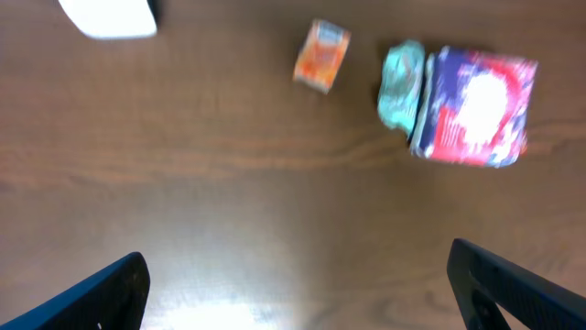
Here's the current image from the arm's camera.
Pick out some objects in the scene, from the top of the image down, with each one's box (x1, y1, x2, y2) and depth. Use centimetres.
- white plastic object: [59, 0, 157, 39]; 33.8 cm
- orange packet: [294, 20, 351, 94]; 37.4 cm
- teal packet: [377, 40, 425, 138]; 37.9 cm
- pink and purple packet: [411, 47, 537, 167]; 36.1 cm

